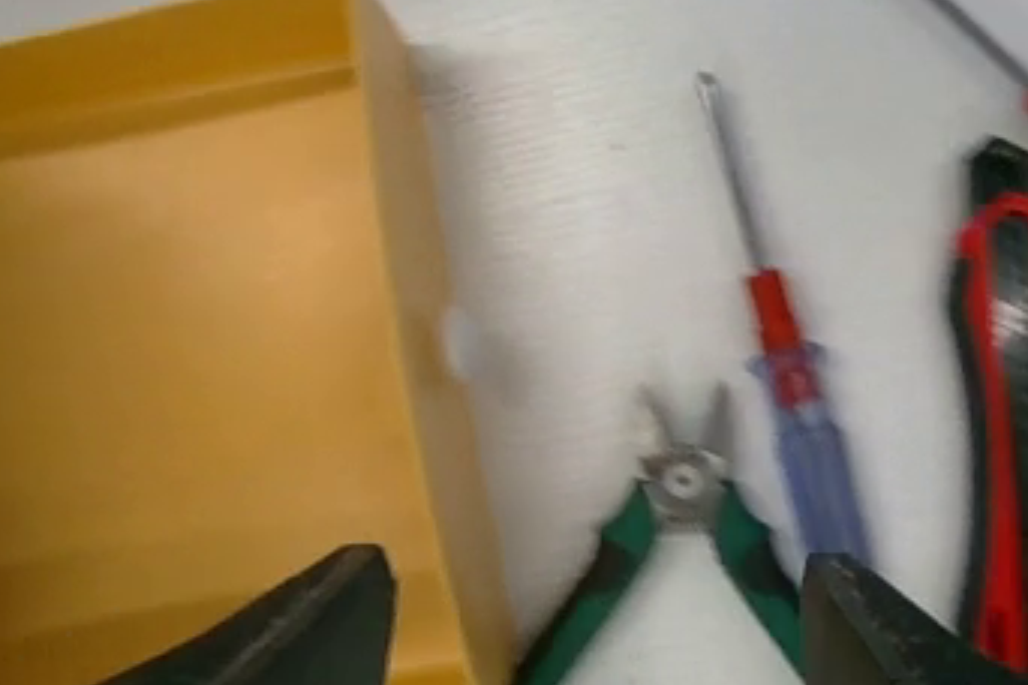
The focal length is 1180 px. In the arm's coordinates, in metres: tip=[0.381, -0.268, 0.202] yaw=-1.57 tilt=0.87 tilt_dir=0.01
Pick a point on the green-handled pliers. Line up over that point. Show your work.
Green-handled pliers: at (680, 494)
Where the gripper would land: (624, 491)
Offset right in the picture ≈ 0.016 m
Offset up in the picture ≈ -0.001 m
Picture right, in the arm's axes = (cos(yaw), sin(yaw)) = (cos(-1.57), sin(-1.57)) = (0.001, -1.000)
Picture up, in the arm's axes = (-sin(yaw), cos(yaw)) = (1.000, 0.001)
Move = offset right · picture right + offset up · picture up = 0.016 · (0.001, -1.000) + (-0.001) · (1.000, 0.001) = (-0.001, -0.016) m
Target = tip + move = (0.381, -0.268) + (-0.001, -0.016) = (0.380, -0.284) m
Length of the move = √((-0.001)² + (-0.016)²) = 0.016 m
Lined up before the move (within 0.02 m)? 0.016 < 0.02, so yes
